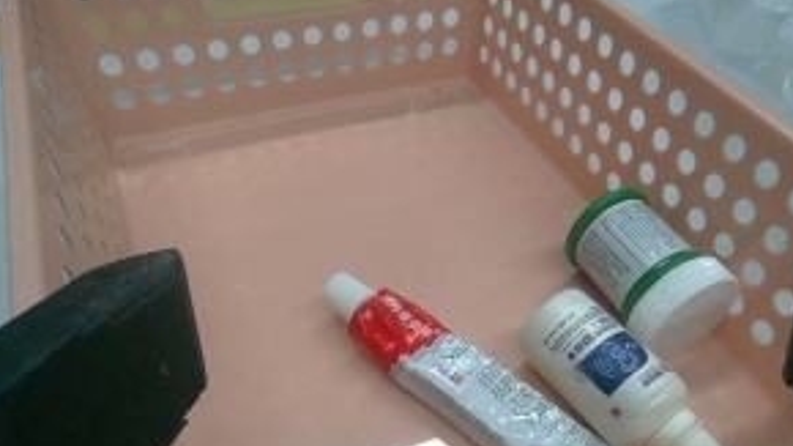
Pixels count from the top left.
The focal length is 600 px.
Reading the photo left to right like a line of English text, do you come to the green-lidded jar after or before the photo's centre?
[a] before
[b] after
[b] after

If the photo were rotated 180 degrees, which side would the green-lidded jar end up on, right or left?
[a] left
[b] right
[a] left

